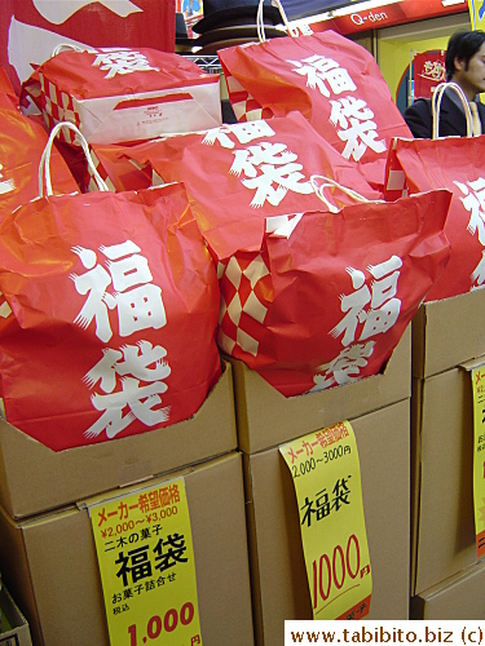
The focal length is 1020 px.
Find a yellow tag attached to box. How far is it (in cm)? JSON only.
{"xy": [331, 520], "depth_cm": 147.0}
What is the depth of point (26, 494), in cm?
126.1
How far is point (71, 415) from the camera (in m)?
1.252
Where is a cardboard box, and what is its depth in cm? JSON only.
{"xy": [442, 478], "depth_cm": 164.0}
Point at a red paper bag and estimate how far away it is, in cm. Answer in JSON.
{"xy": [250, 175], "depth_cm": 150.0}
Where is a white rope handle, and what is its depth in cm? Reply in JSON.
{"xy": [47, 159], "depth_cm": 133.1}
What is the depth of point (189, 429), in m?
1.357
